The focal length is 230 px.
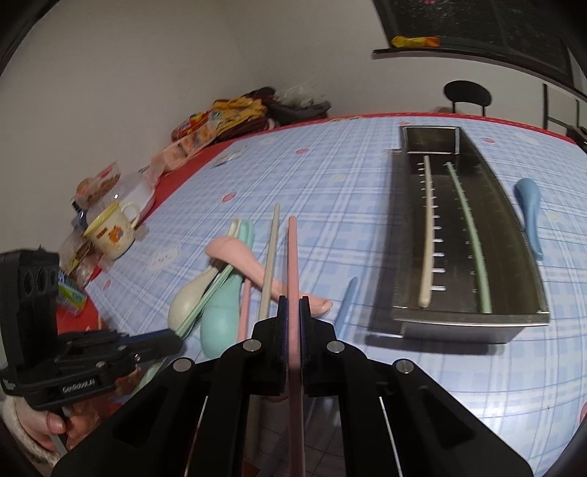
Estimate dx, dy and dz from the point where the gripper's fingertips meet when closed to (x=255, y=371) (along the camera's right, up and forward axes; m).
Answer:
(-0.014, -0.008, -0.059)

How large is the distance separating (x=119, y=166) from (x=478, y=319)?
954 mm

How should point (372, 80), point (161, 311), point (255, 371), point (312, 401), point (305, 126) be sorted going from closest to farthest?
1. point (255, 371)
2. point (312, 401)
3. point (161, 311)
4. point (305, 126)
5. point (372, 80)

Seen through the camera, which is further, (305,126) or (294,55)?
(294,55)

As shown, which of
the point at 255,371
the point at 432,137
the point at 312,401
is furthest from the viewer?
the point at 432,137

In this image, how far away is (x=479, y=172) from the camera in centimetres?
16.6

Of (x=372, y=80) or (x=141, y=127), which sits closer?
(x=141, y=127)

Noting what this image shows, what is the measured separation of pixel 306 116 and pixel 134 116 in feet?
2.516

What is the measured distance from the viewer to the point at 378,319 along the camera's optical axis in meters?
0.137

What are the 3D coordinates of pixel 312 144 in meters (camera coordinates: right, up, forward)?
(0.040, 0.194, 0.409)

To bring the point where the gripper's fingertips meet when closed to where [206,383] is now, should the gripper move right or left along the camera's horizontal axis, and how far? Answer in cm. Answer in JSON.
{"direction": "left", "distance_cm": 3.3}

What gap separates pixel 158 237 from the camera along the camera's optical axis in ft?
1.111

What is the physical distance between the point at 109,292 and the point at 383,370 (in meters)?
0.392

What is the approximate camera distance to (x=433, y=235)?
0.546 feet

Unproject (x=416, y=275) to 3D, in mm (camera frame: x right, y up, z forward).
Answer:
(91, -23, 147)

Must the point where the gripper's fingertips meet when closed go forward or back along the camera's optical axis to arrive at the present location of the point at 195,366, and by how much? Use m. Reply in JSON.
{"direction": "back", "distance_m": 0.060}

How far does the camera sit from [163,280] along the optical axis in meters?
0.244

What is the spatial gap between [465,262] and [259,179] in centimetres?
31.5

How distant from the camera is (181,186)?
0.508 metres

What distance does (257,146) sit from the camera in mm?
516

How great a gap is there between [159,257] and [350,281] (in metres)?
0.269

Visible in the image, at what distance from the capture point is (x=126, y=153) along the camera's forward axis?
0.625 m

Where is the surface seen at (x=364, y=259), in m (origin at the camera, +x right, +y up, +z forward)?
(0.058, -0.013, 0.176)

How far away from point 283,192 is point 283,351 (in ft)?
0.795

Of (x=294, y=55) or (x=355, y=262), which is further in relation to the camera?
(x=294, y=55)

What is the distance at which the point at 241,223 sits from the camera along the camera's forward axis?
24.7cm

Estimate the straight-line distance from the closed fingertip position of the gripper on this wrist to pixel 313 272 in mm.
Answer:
59
